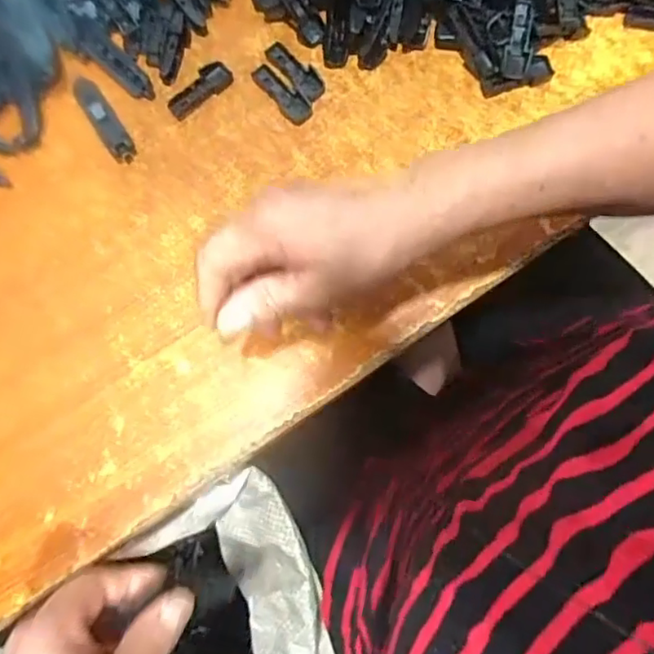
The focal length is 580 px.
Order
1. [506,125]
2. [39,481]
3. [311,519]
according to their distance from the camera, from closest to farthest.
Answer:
[39,481] < [506,125] < [311,519]

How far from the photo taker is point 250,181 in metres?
0.408

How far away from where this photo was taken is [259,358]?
380 mm

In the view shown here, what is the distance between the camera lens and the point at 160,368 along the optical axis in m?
0.380

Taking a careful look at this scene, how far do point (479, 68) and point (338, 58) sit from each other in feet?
0.330

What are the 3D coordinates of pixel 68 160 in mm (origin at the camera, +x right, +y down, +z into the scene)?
(-184, -118, 414)

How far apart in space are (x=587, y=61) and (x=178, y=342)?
0.351 metres

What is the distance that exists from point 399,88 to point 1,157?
0.287 m

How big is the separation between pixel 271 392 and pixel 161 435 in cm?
7.5

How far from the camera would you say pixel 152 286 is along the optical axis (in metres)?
0.394

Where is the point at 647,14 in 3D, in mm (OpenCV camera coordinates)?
(230, -224, 418)

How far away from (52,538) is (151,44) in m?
0.343

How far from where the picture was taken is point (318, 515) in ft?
1.625

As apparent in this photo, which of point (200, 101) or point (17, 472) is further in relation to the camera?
point (200, 101)

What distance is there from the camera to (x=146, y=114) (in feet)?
1.376

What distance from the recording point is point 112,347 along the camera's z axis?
1.260 feet

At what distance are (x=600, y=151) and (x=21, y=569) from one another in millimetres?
399

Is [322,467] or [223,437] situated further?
[322,467]

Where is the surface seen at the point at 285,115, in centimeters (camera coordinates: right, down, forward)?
(-2.9, -15.0, 41.3)

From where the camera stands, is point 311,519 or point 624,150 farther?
point 311,519

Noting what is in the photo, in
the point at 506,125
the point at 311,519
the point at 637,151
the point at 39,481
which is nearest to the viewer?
the point at 637,151

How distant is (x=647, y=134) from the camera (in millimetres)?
267

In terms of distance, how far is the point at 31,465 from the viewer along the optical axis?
0.370 metres
